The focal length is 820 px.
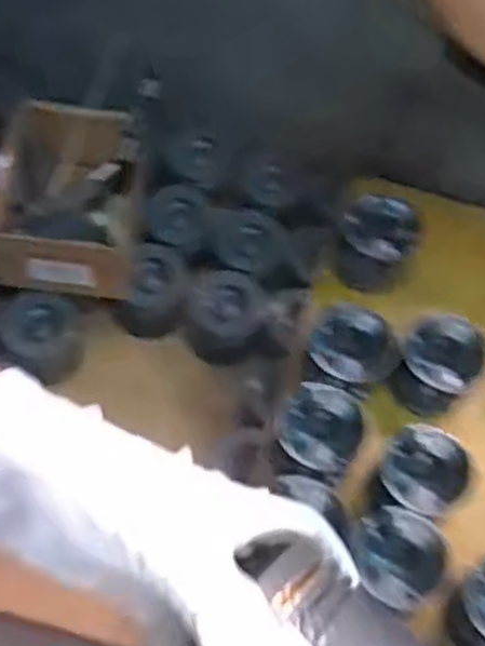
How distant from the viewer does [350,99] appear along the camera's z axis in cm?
106.2

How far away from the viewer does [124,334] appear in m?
1.004

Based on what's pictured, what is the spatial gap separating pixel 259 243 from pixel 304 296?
94mm

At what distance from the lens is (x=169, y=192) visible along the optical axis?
3.404ft

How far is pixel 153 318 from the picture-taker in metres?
0.989

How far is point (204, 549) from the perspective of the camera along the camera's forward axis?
268 millimetres

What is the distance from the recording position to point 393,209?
3.161ft

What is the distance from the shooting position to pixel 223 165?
3.605 ft

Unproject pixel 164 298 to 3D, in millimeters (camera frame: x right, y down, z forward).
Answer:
(-92, -26, 976)

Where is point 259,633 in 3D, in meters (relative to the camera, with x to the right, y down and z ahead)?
(0.006, 0.099, 0.252)

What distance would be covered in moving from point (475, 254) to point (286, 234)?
23.1 centimetres

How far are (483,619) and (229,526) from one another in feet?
1.749

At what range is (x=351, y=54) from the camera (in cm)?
103.7

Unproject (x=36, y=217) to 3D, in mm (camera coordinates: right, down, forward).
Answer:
(-236, -118, 948)

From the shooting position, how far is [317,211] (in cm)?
101.3

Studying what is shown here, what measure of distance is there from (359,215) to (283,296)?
12.9 cm

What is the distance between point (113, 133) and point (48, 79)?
0.776ft
